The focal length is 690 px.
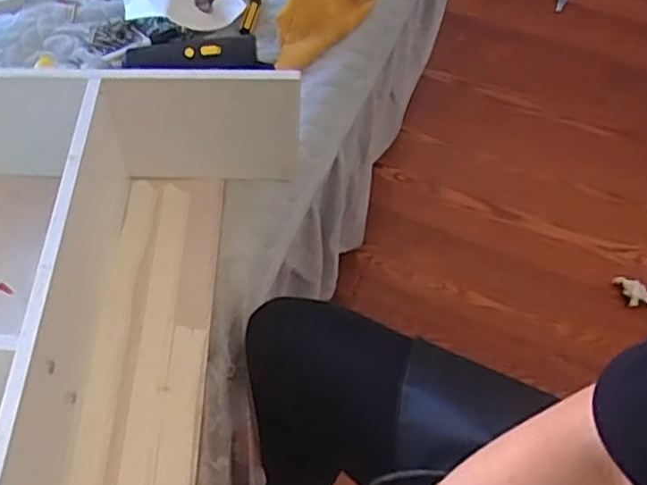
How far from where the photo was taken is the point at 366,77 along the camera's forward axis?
0.864 metres

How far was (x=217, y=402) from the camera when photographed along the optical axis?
597mm

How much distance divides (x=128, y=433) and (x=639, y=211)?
1.065 metres

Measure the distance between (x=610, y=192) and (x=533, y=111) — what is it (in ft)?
0.713

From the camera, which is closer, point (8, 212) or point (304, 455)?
point (304, 455)

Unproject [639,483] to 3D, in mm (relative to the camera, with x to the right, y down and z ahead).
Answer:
(142, 109, 333)

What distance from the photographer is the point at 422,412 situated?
1.703 ft

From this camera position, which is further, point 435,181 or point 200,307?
point 435,181

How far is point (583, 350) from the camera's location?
1.123 m

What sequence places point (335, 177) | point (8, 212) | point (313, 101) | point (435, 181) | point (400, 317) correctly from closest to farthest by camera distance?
point (8, 212), point (313, 101), point (335, 177), point (400, 317), point (435, 181)

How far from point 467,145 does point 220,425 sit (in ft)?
2.937

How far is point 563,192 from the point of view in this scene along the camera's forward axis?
131.4 centimetres

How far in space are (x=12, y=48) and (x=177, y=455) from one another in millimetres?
543

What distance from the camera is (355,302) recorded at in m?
1.156

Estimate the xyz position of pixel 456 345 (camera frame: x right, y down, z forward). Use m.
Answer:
(0.209, 0.163, 1.132)

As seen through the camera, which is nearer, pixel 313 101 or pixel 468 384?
pixel 468 384

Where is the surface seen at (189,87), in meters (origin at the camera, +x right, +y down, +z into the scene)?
(-0.125, -0.145, 0.627)

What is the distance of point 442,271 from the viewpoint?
1.194 meters

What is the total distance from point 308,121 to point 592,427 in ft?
1.664

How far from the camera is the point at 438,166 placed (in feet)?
4.264

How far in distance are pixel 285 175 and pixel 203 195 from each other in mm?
91

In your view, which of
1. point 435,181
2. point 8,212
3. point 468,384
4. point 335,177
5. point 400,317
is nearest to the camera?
point 468,384

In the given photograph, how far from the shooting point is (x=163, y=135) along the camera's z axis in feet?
2.225
